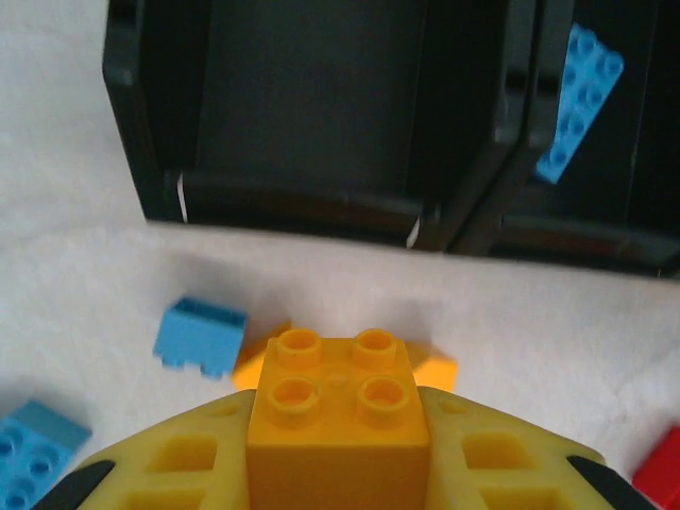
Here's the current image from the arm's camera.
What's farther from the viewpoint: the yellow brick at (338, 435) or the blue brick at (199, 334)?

the blue brick

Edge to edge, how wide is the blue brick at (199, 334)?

~3.1 cm

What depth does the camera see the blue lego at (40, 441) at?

~16.9 cm

